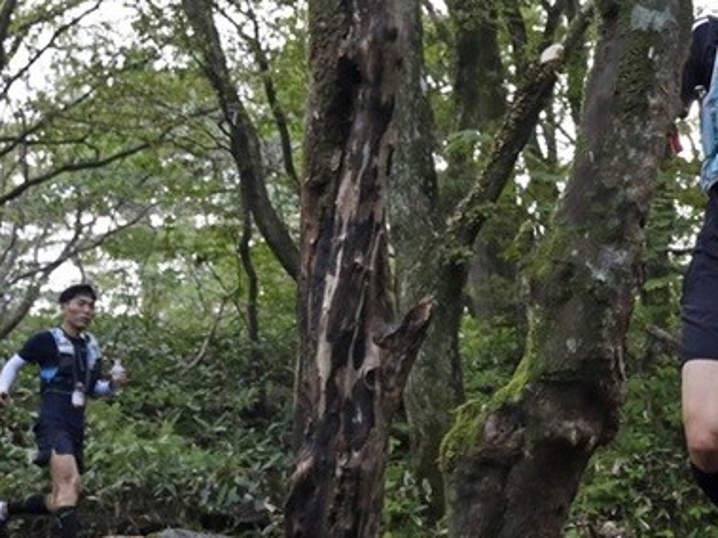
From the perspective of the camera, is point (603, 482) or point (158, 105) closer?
point (603, 482)

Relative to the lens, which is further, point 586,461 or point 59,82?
point 59,82

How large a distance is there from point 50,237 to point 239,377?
13780 mm

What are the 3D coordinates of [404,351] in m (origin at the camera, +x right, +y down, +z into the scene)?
(0.10, 0.18, 3.03)

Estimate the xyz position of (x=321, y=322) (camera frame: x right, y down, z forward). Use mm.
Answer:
(-78, 117, 2975)

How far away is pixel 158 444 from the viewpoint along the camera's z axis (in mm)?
13892

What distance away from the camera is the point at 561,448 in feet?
11.0

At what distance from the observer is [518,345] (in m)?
14.3

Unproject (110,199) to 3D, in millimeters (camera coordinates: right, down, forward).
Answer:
(-4316, -1179, 25264)

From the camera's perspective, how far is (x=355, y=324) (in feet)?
9.75

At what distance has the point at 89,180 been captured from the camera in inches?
900

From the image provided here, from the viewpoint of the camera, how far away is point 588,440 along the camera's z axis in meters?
3.38

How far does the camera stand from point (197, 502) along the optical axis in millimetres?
13234

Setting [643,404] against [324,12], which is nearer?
[324,12]

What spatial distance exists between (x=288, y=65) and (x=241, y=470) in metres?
4.43

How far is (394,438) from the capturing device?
14141 mm

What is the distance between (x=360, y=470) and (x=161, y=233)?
17248 mm

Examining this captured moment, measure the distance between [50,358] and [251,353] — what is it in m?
5.32

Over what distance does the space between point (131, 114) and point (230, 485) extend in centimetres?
499

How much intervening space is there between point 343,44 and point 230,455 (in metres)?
11.4

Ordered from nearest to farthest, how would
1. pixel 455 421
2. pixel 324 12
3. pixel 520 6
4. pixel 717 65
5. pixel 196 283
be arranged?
1. pixel 324 12
2. pixel 455 421
3. pixel 717 65
4. pixel 520 6
5. pixel 196 283

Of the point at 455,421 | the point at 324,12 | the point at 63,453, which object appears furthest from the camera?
the point at 63,453

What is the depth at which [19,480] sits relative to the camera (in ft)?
43.5
